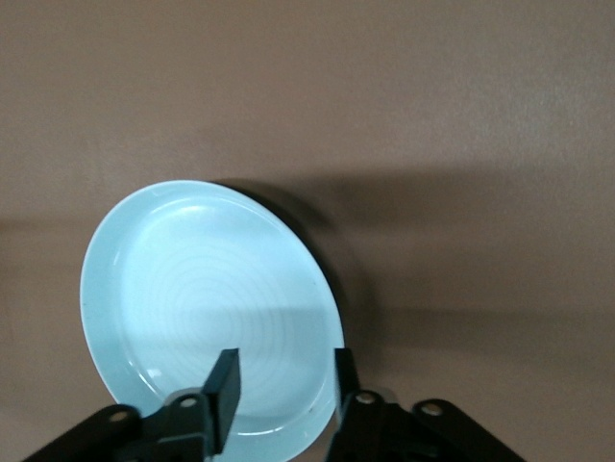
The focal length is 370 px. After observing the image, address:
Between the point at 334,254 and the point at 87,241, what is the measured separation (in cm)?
19.0

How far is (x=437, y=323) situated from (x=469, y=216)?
2.36 inches

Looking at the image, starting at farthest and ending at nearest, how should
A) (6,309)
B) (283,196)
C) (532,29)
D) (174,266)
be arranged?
(6,309), (174,266), (283,196), (532,29)

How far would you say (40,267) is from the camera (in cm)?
29.5

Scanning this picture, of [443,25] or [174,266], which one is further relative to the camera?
[174,266]

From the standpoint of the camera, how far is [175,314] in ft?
0.83

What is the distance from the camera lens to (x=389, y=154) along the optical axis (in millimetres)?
193

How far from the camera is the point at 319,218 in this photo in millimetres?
212

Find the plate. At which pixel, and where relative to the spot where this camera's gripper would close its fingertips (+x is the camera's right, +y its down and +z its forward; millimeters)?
(211, 290), offset (-53, -22, 77)

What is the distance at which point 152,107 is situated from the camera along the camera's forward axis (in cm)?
23.6

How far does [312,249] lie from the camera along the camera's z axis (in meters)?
0.22

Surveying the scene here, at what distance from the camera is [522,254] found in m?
0.18

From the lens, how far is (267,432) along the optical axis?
0.24m

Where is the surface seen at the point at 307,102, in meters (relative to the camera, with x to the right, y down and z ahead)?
(-0.001, -0.071, 0.202)

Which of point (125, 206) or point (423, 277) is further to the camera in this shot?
point (125, 206)

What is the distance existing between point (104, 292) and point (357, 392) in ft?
0.70

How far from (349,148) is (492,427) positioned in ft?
0.55

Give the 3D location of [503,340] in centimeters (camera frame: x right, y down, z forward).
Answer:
(9.9, 5.5, 18.9)
